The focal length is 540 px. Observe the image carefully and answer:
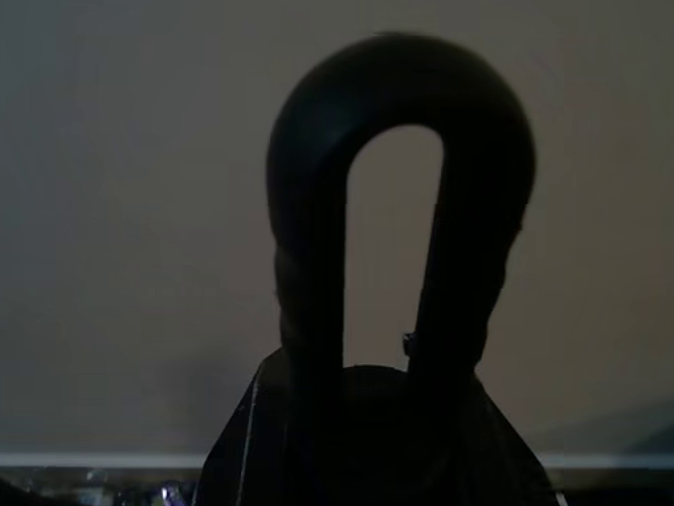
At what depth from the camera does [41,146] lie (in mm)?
323

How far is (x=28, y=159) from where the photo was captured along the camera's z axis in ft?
1.085

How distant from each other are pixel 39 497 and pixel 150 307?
1.303 feet

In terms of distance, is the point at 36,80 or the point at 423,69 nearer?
the point at 423,69

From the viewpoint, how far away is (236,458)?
0.221ft

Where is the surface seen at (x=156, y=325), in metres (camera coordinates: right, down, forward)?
(-0.153, 0.061, 0.446)

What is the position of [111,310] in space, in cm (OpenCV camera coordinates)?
(-18.8, 4.8, 43.6)

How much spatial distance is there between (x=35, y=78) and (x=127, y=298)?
0.618ft

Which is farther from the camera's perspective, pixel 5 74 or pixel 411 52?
pixel 5 74

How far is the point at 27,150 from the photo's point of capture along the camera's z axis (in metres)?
0.326

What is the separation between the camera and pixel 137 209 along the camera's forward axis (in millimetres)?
357

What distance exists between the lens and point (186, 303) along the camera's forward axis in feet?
1.392

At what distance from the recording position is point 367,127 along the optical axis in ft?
0.175

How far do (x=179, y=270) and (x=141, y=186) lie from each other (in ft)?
0.264

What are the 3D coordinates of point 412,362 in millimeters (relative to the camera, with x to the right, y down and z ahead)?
(10, 15, 71)

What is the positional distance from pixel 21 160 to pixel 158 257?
0.109 meters

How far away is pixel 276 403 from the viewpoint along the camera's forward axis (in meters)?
0.076

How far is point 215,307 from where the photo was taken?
1.400 feet

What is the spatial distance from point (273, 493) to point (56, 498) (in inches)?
28.93

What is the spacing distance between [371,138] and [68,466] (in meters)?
0.754
